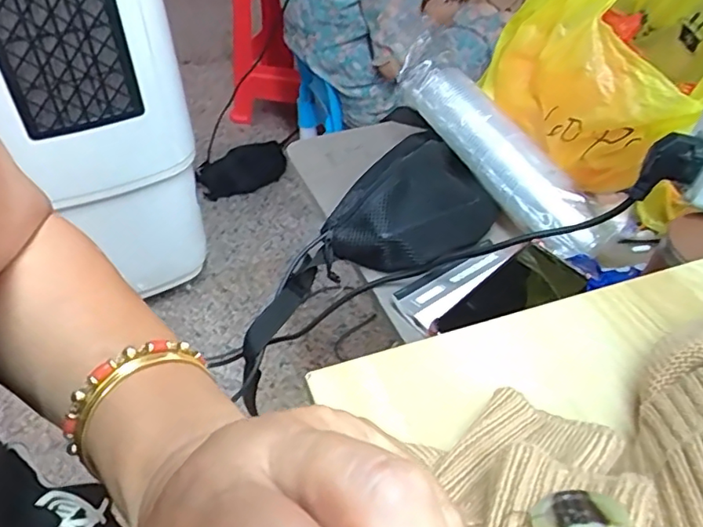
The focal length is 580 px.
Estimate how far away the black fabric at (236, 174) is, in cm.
163.5
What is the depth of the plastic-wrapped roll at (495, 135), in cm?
64.6
